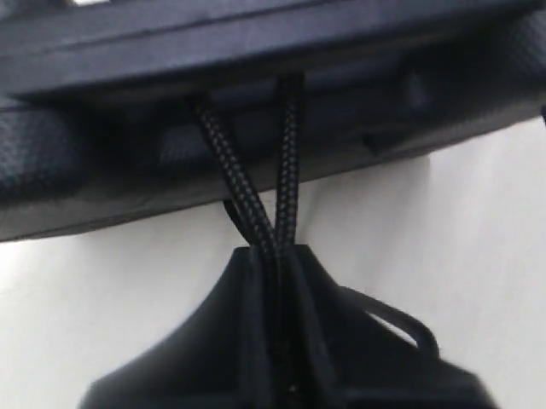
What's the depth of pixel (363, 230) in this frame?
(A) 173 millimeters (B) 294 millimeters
B
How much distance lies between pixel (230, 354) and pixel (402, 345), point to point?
27 millimeters
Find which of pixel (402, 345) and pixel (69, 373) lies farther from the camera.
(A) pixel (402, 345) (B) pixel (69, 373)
B
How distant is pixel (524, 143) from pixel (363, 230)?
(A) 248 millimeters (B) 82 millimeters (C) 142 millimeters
C
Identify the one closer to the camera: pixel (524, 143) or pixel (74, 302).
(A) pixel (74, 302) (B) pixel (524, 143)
A
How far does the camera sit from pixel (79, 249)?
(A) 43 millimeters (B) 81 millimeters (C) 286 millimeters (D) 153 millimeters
C
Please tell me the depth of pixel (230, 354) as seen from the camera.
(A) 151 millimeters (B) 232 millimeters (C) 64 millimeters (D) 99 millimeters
C
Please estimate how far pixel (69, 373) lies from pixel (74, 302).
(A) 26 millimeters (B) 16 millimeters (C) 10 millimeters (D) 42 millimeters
D
